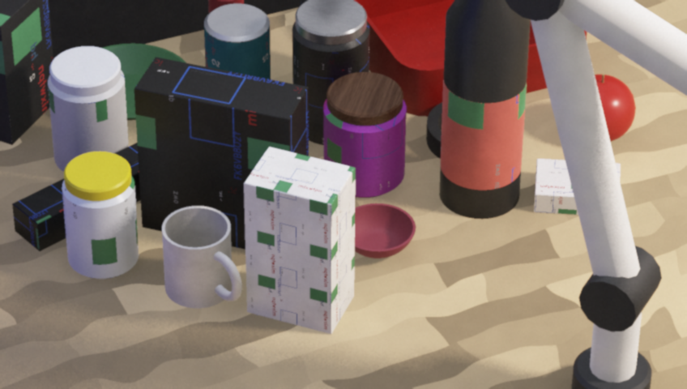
distance from the jar @ (100, 215) to the surface at (435, 126)?
approx. 43 cm
At what distance from the camera does the mug @ (199, 258) appear?
approx. 252 cm
distance from camera to the jar @ (100, 215)?
approx. 253 cm
